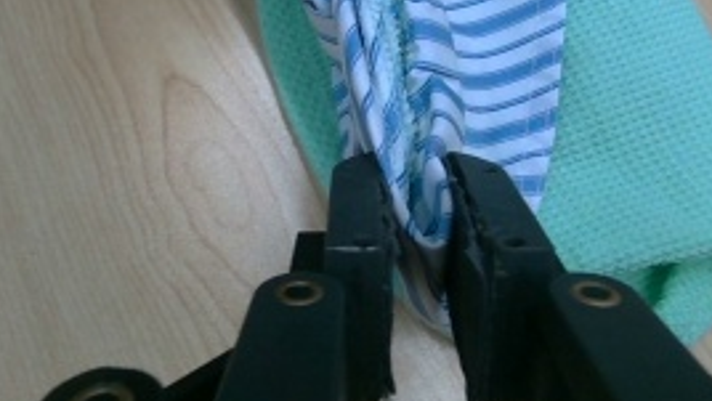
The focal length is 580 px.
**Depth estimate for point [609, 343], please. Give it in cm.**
6.1 cm.

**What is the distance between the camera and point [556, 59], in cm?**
13.5 cm.

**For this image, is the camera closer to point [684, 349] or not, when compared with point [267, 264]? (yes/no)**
Yes.

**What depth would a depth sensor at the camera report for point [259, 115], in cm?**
15.0 cm.

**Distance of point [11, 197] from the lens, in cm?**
13.7 cm.

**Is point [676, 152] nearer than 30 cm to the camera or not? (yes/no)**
Yes.

